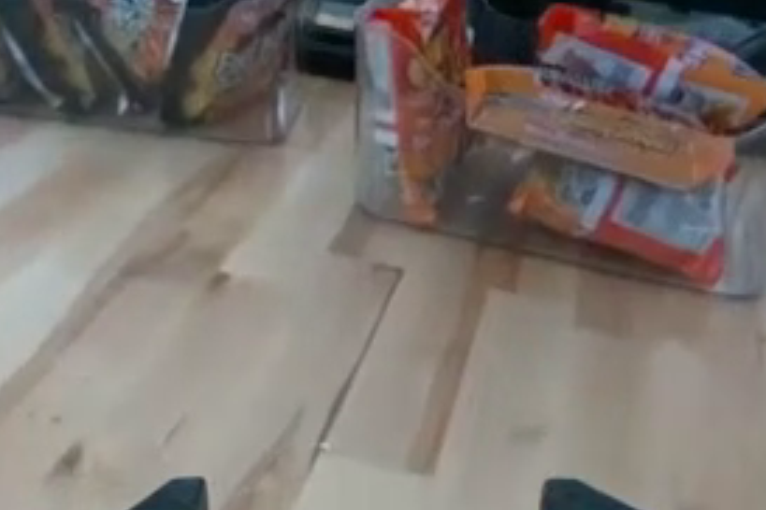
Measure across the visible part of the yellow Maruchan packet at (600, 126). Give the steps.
Real span: about 13.5 cm
Edge pixels: (466, 84), (728, 167)
Span in the image = sqrt((728 - 466)^2 + (167 - 84)^2) = 275 px
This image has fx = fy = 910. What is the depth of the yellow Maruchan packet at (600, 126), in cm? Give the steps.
Distance = focal length * real span / span in the image = 910 * 13.5 / 275 = 44.7 cm
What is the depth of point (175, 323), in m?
0.41
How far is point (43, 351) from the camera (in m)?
0.39
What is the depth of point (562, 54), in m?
0.45
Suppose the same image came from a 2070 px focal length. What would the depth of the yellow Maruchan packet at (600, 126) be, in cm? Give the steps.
Distance = focal length * real span / span in the image = 2070 * 13.5 / 275 = 101.6 cm
